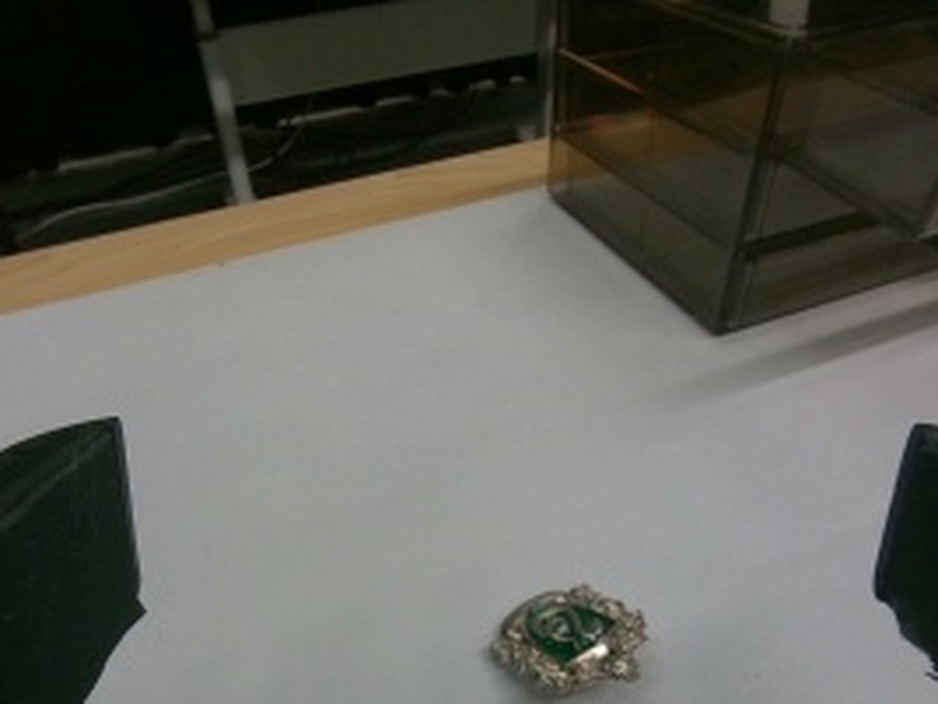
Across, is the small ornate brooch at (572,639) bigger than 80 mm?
no
